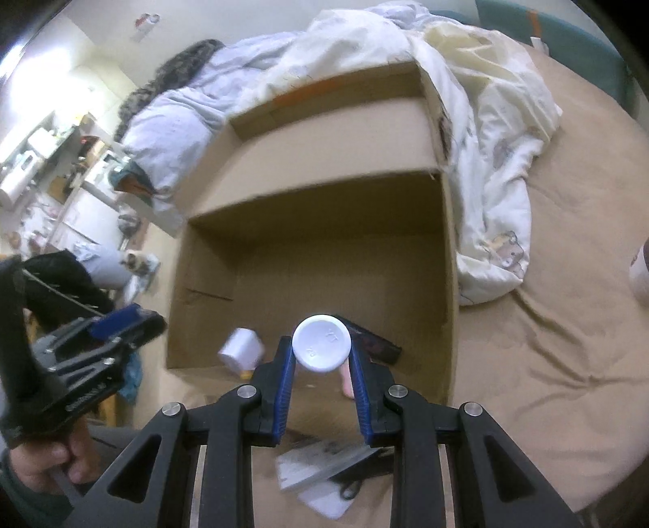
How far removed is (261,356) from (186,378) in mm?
96

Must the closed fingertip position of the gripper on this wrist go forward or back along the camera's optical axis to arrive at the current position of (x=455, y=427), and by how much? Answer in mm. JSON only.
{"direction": "back", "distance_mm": 68}

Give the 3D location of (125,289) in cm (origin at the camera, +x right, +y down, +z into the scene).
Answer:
(-159.2, 6.1, 155.6)

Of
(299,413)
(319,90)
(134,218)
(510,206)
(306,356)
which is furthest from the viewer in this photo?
(134,218)

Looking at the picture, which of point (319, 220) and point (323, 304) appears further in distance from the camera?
point (323, 304)

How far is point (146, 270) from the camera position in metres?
1.415

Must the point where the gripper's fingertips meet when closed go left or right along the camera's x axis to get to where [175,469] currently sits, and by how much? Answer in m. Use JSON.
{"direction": "left", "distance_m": 0.040}

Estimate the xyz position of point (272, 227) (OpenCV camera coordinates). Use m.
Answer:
(-0.056, -0.061, 0.273)

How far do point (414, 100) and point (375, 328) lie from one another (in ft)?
0.845

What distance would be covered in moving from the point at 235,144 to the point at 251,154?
0.080 metres

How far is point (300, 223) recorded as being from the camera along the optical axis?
0.257 metres

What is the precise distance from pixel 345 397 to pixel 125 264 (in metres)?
1.703

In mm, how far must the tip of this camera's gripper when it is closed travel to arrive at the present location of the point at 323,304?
147

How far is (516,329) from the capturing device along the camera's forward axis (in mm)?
193

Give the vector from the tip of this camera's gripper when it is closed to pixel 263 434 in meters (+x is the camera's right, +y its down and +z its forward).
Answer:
(-0.019, 0.009, -0.067)

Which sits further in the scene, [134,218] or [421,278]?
[134,218]

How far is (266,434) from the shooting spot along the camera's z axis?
62mm

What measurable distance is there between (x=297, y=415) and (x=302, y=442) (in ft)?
0.239

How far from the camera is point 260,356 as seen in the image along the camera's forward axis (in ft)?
0.938

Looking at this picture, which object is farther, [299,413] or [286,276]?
[286,276]

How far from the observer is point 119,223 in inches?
75.51

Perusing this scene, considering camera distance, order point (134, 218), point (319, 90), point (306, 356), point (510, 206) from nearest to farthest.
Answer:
point (306, 356) < point (510, 206) < point (319, 90) < point (134, 218)

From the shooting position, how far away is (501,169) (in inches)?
8.88

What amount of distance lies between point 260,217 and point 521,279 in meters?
0.272

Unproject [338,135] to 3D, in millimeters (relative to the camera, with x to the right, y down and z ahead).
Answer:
(15, -147, 220)

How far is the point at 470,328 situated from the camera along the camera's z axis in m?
0.215

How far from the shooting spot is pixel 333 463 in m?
0.185
